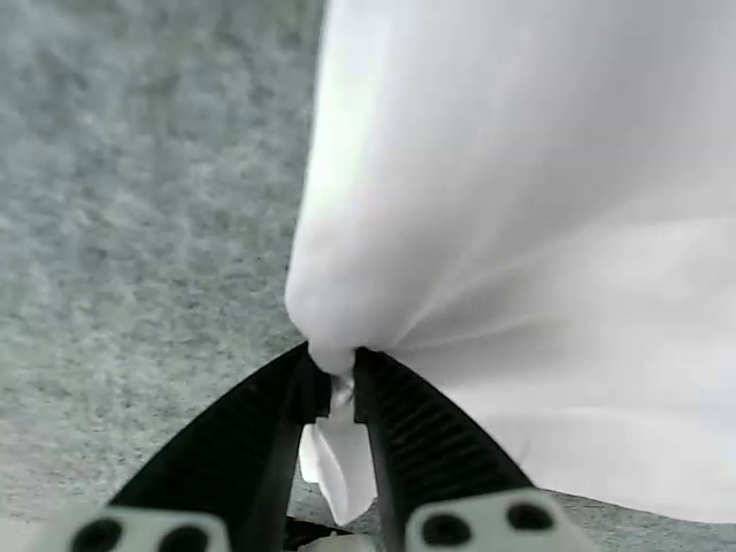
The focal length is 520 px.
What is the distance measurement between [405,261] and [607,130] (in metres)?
0.037

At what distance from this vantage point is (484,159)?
0.243 feet

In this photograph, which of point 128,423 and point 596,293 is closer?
point 596,293

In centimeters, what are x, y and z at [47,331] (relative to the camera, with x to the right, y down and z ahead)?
(-6.9, 1.4, 11.8)

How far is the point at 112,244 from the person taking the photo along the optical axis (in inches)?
3.67

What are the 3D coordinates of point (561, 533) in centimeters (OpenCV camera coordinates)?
(2.8, 3.6, 7.2)

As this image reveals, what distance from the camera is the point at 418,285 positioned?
97mm

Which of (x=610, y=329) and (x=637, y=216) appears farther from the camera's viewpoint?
(x=610, y=329)

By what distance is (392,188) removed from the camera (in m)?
0.079

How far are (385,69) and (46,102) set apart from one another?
45 mm

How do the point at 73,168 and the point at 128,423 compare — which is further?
the point at 128,423

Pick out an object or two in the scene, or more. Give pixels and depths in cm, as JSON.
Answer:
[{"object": "white shirt", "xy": [506, 220], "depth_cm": 8.4}]

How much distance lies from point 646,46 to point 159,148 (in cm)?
6.5

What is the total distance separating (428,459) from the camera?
8.9cm

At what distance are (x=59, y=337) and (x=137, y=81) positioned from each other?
7.6 cm

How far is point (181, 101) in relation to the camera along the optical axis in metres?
0.070

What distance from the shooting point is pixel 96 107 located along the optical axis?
7.1cm

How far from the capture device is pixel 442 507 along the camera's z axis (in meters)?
0.076
